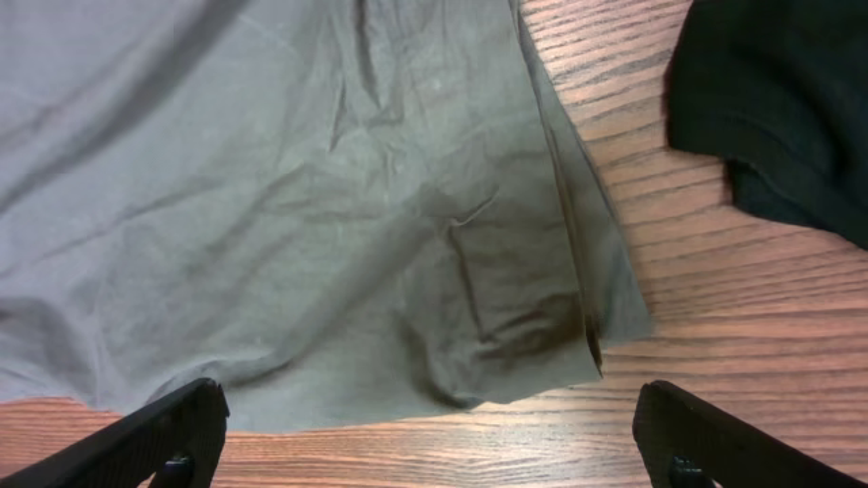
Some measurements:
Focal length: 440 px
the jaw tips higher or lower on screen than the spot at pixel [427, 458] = higher
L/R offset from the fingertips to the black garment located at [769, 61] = right: 12.3 cm
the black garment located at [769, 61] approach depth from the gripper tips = 10.1 cm
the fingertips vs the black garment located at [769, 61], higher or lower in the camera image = lower
